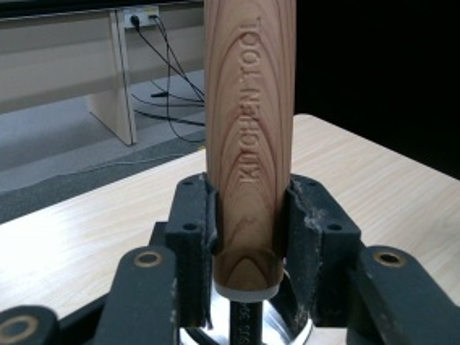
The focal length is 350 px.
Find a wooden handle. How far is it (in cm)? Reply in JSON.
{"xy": [248, 130], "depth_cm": 9.3}
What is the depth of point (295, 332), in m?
0.332
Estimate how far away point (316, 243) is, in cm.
7.7
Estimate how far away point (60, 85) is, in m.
1.356
